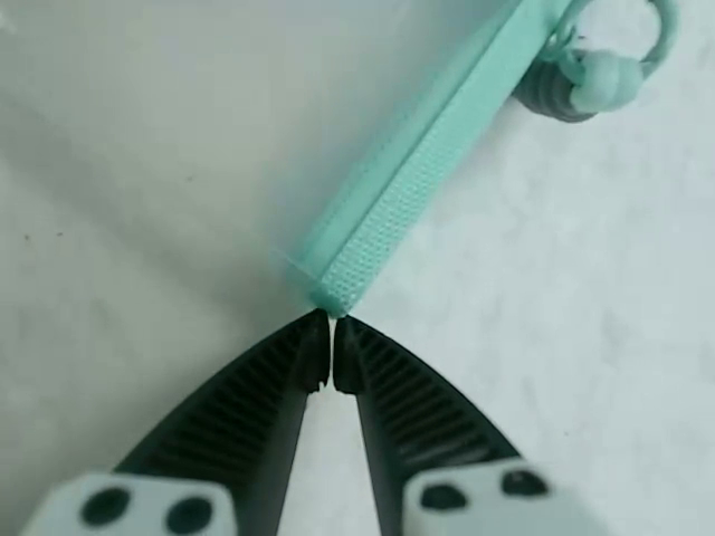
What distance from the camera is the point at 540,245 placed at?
0.150 meters

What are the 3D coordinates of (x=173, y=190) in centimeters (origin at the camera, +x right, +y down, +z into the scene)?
(-5.1, -2.1, 13.5)

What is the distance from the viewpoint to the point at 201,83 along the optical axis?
0.450 ft

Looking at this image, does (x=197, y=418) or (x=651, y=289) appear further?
(x=651, y=289)

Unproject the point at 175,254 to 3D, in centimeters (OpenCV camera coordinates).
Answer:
(-5.1, -0.4, 13.5)

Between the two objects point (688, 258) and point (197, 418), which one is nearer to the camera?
point (197, 418)

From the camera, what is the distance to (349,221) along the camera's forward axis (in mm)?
132

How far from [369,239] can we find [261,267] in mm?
32

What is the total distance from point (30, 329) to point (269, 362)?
0.065 m

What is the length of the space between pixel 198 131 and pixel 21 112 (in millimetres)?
44

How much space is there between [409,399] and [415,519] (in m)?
0.030

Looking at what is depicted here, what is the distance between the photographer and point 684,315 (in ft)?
0.514

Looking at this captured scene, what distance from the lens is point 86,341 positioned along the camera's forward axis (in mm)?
130

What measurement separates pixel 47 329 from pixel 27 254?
0.020 m

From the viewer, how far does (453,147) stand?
0.133 metres

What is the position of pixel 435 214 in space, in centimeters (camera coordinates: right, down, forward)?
(2.0, -1.6, 14.6)

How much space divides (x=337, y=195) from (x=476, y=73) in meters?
0.049

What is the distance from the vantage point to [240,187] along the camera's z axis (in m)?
0.139

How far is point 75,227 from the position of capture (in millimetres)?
130

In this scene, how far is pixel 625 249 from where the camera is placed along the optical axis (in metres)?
0.155

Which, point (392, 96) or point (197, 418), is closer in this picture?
point (197, 418)
